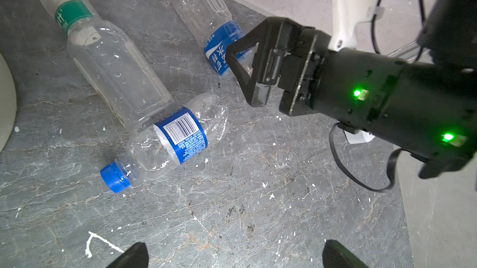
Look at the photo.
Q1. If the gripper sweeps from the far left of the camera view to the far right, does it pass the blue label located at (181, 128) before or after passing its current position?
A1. Before

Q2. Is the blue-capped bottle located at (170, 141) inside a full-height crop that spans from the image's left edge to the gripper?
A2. Yes

